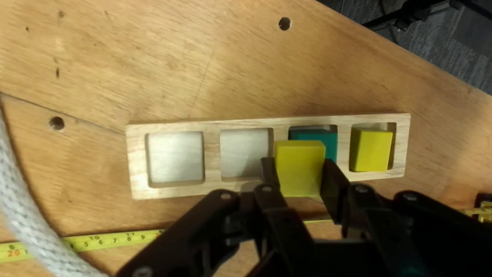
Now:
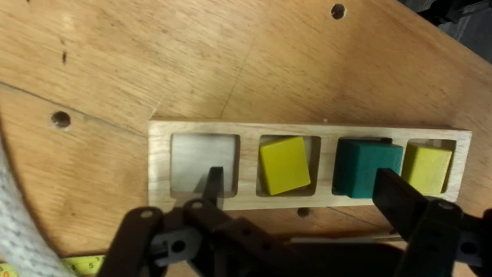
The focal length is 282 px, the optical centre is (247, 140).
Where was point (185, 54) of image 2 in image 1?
[156, 66]
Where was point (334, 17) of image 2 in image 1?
[281, 28]
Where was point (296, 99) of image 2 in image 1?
[253, 99]
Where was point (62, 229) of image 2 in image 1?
[61, 213]
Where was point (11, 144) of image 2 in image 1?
[18, 144]
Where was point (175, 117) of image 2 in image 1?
[150, 117]
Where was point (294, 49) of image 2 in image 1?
[248, 56]
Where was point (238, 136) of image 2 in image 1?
[202, 132]
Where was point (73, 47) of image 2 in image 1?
[64, 64]
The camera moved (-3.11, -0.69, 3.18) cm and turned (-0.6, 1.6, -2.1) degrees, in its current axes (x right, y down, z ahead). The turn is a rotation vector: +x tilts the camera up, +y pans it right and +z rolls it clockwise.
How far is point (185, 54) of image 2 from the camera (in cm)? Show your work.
In image 1: (156, 66)
Lens distortion: small
With the camera's turn undone = (156, 66) rotated by (0.6, -1.6, 2.1) degrees = (150, 59)
Disparity in x = 150 - 185 = -35 px
Pixels from centre = 150 - 247 = -97 px
Depth = (focal length * move right - pixels from centre * move ahead) / disparity = (282 * (-3.11) - (-97) * 3.18) / (-35) = (-877.02 - (-308.46)) / (-35) = -568.56 / (-35) = 16.2 cm
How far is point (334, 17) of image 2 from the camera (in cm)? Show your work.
In image 1: (281, 28)
Lens distortion: small
With the camera's turn undone = (281, 28) rotated by (0.6, -1.6, 2.1) degrees = (277, 26)
Disparity in x = 277 - 334 = -57 px
Pixels from centre = 277 - 247 = 30 px
Depth = (focal length * move right - pixels from centre * move ahead) / disparity = (282 * (-3.11) - 30 * 3.18) / (-57) = (-877.02 - 95.4) / (-57) = -972.42 / (-57) = 17.1 cm
